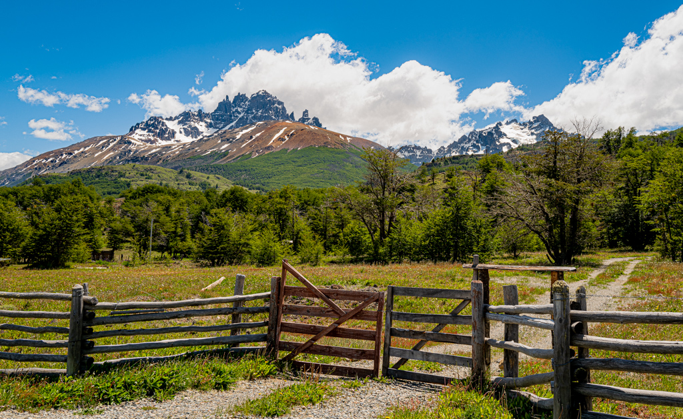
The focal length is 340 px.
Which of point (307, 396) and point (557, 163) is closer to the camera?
point (307, 396)

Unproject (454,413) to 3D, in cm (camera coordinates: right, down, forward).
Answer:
(185, 333, 559)

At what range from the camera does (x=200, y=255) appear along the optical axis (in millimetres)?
52719

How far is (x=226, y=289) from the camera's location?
2116cm

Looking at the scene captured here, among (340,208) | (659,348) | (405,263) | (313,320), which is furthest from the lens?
(340,208)

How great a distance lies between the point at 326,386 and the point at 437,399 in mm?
2248

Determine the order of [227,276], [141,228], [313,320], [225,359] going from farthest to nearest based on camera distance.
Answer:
[141,228] → [227,276] → [313,320] → [225,359]

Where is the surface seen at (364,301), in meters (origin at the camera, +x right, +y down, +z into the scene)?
(0.58, 2.30, 8.56)

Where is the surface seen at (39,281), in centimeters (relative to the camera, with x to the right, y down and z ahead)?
(-2172, 517, 2459)

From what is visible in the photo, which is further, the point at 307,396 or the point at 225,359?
the point at 225,359

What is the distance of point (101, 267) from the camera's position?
5169 cm

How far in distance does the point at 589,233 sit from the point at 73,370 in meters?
40.0

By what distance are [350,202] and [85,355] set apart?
111 ft

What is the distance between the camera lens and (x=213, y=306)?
57.9 feet

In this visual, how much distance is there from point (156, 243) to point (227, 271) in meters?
57.3

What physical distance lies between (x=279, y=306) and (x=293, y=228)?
6097cm

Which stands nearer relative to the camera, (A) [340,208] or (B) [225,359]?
(B) [225,359]

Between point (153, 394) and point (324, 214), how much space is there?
62.3 m

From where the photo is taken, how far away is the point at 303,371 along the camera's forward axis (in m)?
8.43

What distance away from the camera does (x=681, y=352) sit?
14.8ft

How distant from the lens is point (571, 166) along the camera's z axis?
98.8 ft

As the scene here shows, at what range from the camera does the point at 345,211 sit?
57188mm

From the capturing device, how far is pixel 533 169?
31.1m
